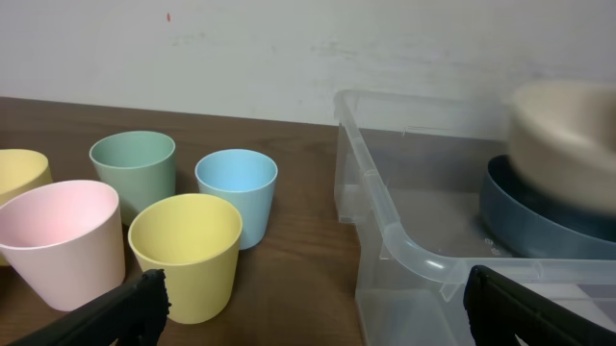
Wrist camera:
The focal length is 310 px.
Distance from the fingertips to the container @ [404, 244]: 85 millimeters.
